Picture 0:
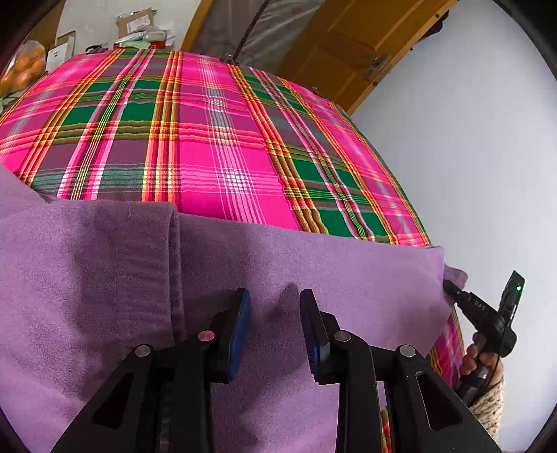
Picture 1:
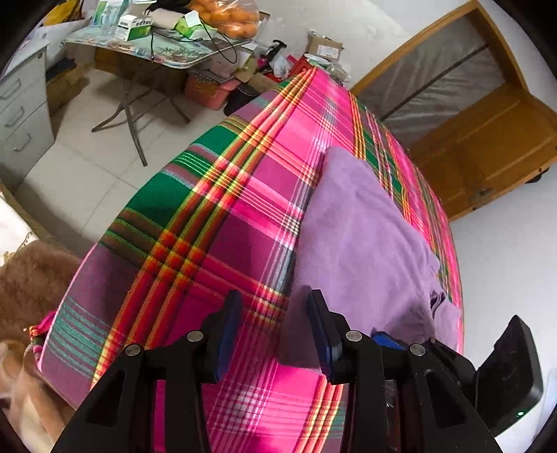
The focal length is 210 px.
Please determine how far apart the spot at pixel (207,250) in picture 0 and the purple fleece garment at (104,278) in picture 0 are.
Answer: 6.1 centimeters.
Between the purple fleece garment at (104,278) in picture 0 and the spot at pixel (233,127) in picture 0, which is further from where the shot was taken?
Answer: The spot at pixel (233,127) in picture 0.
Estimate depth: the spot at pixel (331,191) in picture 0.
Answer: 24.4 centimeters.
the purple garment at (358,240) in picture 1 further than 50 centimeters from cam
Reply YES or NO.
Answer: NO.
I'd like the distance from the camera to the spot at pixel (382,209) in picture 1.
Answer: 21.8 centimeters.
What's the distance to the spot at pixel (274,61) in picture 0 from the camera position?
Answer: 135.1 centimeters.
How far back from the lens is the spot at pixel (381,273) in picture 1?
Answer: 18.9 centimeters.
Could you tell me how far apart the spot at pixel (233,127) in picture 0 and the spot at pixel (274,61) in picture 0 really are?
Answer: 177.5 centimeters.
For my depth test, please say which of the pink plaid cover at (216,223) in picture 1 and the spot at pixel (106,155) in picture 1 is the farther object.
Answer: The spot at pixel (106,155) in picture 1.
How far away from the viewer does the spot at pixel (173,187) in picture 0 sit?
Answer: 14.6 centimeters.
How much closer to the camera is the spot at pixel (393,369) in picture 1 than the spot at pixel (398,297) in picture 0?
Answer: 12.9 centimeters.
